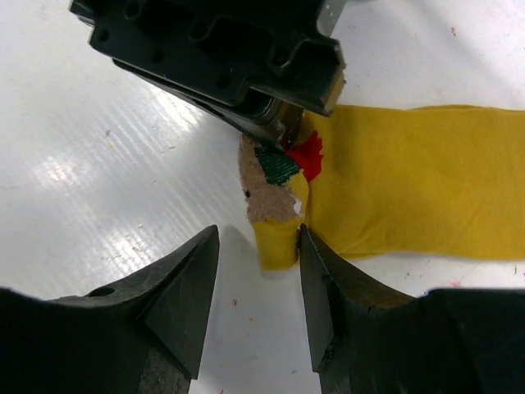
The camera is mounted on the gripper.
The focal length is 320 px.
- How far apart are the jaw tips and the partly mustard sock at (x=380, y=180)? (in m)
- around 0.067 m
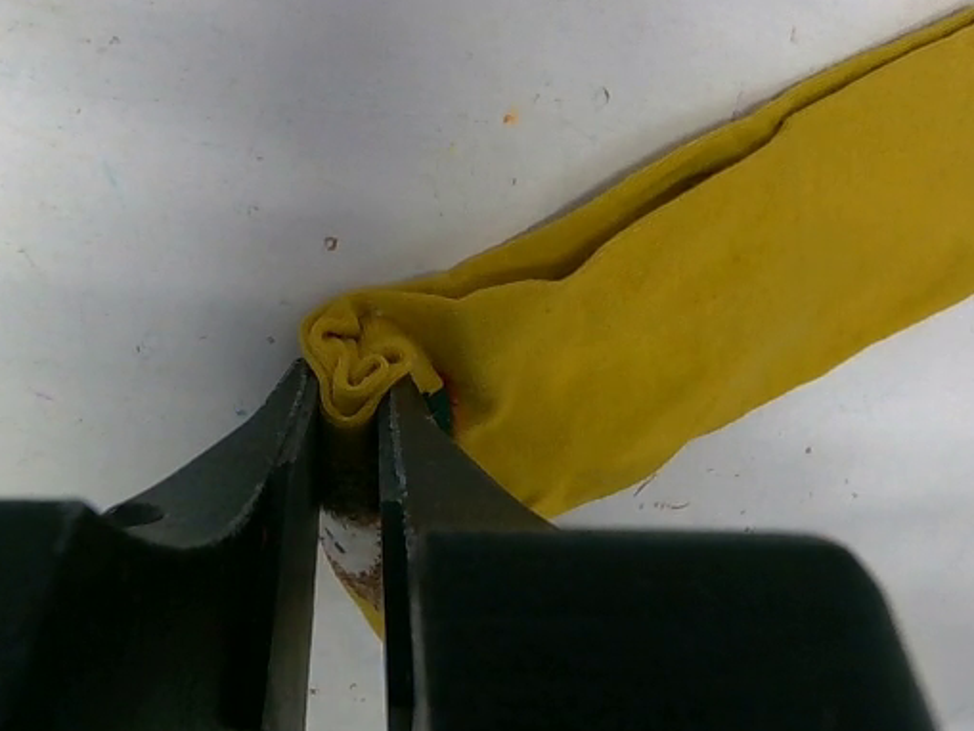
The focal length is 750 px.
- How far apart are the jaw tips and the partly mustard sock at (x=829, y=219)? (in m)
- around 0.129 m
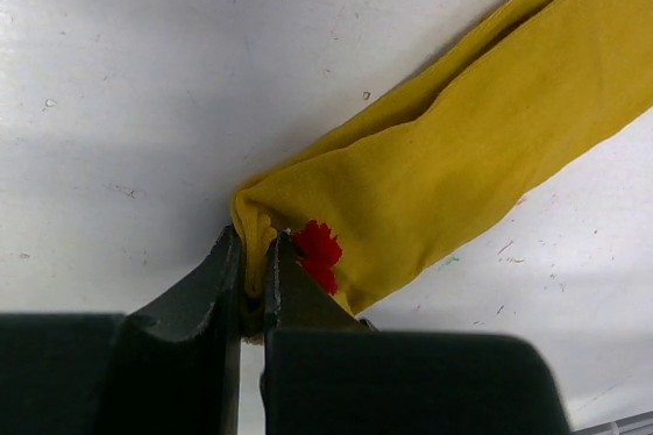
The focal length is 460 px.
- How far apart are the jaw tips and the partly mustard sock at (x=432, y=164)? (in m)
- around 0.061 m
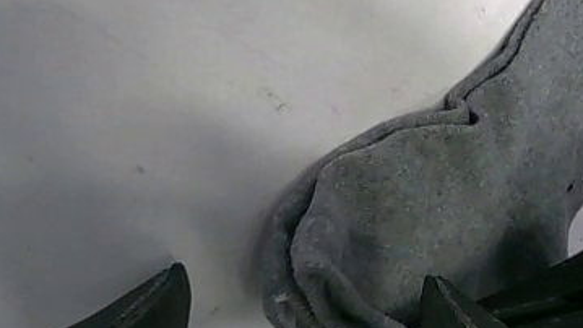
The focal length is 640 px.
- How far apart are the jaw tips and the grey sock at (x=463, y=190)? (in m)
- around 0.066 m
